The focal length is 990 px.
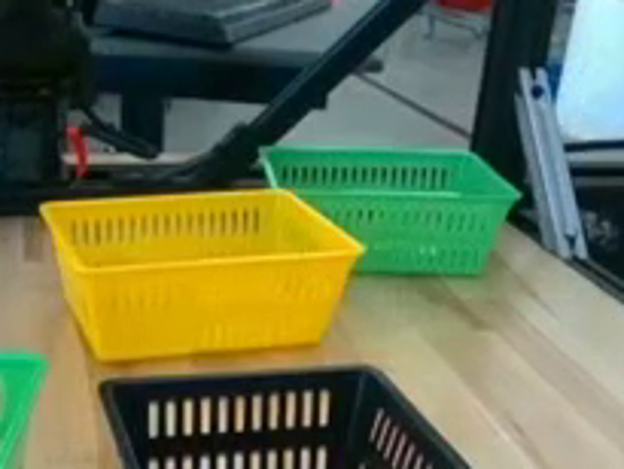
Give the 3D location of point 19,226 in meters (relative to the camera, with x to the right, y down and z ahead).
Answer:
(-0.239, -0.008, 0.790)

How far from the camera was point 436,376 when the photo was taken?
615mm

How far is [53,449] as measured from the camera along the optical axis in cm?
48.6

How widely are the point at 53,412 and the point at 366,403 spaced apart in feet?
0.600

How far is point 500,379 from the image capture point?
2.032ft

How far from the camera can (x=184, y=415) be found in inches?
17.15

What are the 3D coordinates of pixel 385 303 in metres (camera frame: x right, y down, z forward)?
(0.048, 0.049, 0.709)

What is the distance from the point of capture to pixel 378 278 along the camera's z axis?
2.491ft

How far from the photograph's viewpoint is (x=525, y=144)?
2.948 feet

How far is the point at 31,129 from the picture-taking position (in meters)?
0.823

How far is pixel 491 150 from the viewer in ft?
3.019

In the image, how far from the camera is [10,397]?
428 mm

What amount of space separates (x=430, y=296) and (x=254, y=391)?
1.005 ft

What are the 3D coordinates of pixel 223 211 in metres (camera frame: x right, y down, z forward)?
(-0.066, -0.016, 0.729)
